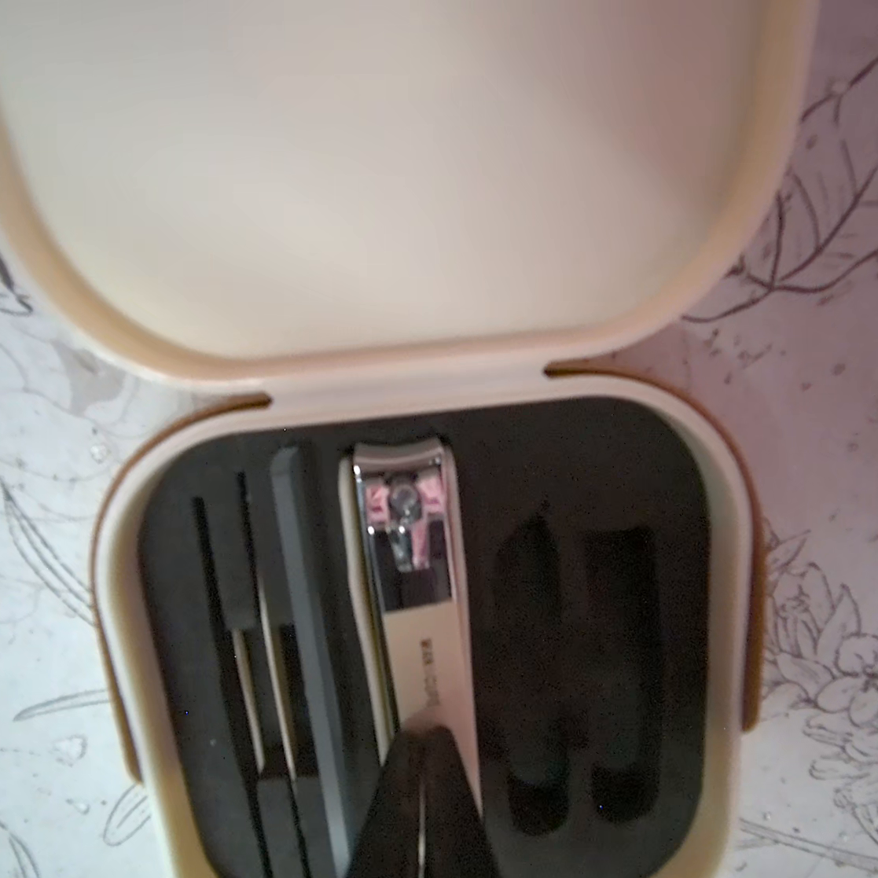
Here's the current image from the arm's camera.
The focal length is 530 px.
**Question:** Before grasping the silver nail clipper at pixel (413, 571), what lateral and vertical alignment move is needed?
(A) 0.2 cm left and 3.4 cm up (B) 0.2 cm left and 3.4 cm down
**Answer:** (A)

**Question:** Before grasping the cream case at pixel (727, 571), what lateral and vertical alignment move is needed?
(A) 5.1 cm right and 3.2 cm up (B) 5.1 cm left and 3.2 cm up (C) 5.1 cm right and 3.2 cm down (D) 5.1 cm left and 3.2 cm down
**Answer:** (A)

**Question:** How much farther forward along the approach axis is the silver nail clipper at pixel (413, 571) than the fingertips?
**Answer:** 0.7 cm

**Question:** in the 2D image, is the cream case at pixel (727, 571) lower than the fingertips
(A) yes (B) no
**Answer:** (B)

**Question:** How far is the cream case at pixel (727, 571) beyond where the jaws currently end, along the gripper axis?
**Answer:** 1.1 cm

